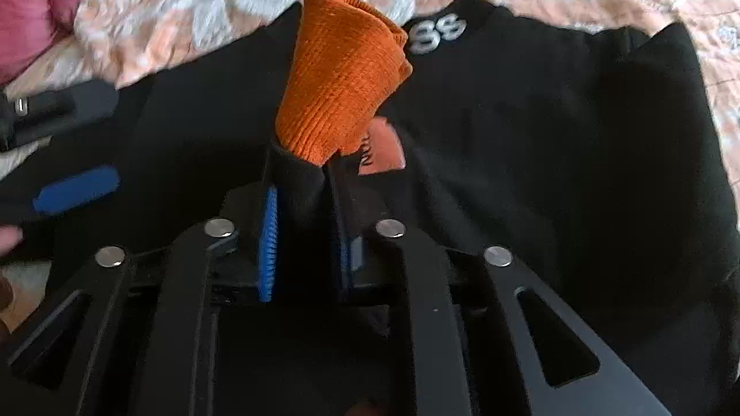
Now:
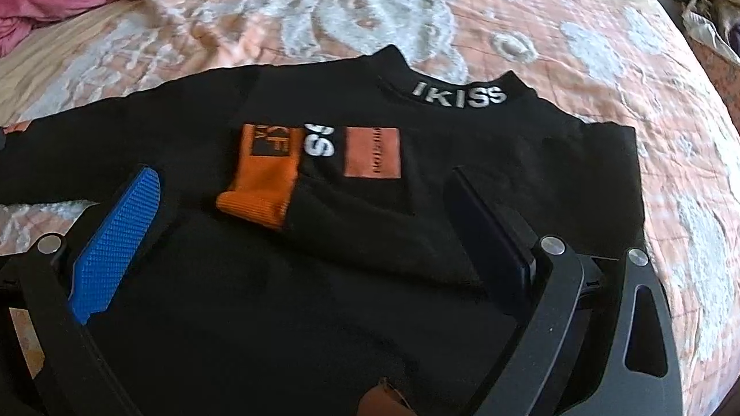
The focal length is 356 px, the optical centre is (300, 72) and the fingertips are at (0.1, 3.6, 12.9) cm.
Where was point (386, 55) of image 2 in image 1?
[288, 16]
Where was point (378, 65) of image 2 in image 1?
[282, 31]
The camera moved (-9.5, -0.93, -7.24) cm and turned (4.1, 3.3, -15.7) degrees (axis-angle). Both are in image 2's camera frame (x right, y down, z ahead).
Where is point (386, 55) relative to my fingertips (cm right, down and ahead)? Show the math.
In image 1: (288, 16)
Lens distortion: small
With the camera's turn undone = (288, 16) rotated by (-4.1, -3.3, 15.7) degrees = (280, 38)
Shift in x = 280 - 386 = -106 px
Pixels from centre = 280 - 300 = -20 px
Depth = (focal length · move right - pixels from centre · move ahead) / shift = (356 · (-9.5) - (-20) · (-7.24)) / (-106) = (-3382 - 144.8) / (-106) = -3526.8 / (-106) = 33.3 cm
Right of the camera ≈ 8.2 cm
Down from the camera ≈ -1.6 cm
Offset = (right, down, depth) - fingertips = (8.2, -1.6, 33.3) - (0.1, 3.6, 12.9) = (8.1, -5.2, 20.4) cm
Would closing now pinch that exact spot? no
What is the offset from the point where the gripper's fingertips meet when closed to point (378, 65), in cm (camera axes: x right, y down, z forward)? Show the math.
In image 1: (282, 31)
Lens distortion: small
With the camera's turn undone = (282, 31) rotated by (-4.1, -3.3, 15.7) degrees = (270, 50)
Shift in x = 270 - 378 = -108 px
Pixels from centre = 270 - 300 = -30 px
Depth = (focal length · move right - pixels from centre · move ahead) / shift = (356 · (-9.5) - (-30) · (-7.24)) / (-108) = (-3382 - 217.2) / (-108) = -3599.2 / (-108) = 33.3 cm
Right of the camera ≈ 7.5 cm
Down from the camera ≈ -0.6 cm
Offset = (right, down, depth) - fingertips = (7.5, -0.6, 33.3) - (0.1, 3.6, 12.9) = (7.4, -4.2, 20.4) cm
Would closing now pinch that exact spot? no
